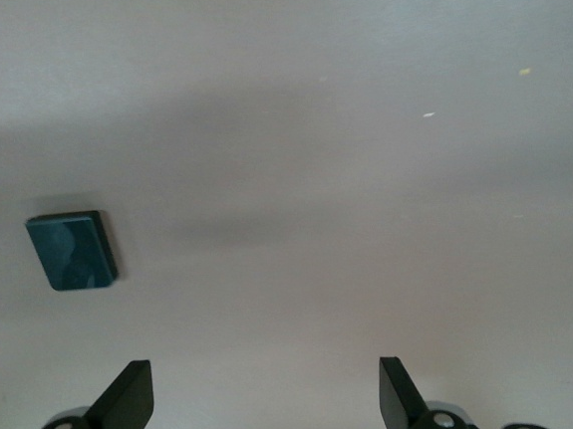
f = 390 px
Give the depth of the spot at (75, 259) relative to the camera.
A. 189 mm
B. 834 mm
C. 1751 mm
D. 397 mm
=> D
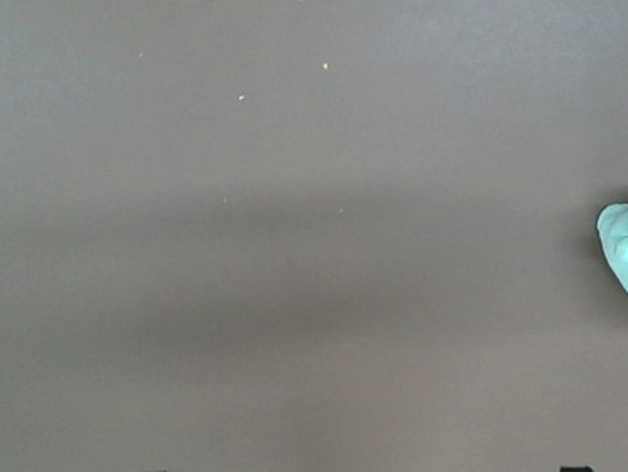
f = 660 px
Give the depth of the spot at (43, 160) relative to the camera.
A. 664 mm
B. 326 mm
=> A
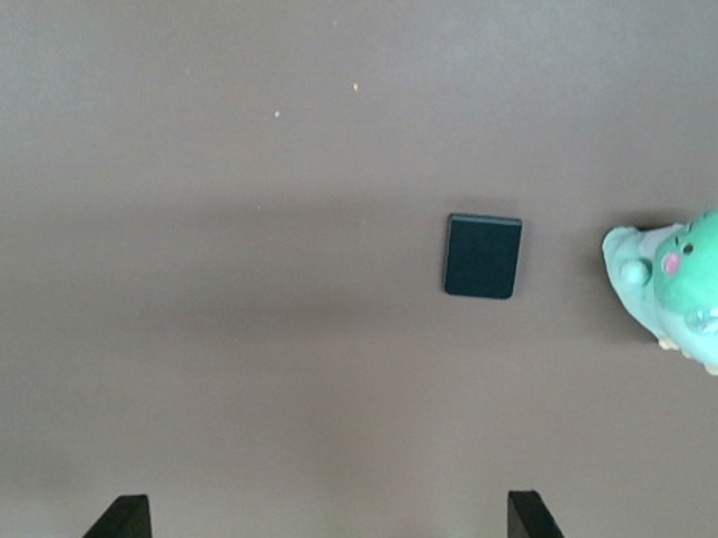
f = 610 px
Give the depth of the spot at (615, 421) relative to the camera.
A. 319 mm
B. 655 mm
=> B
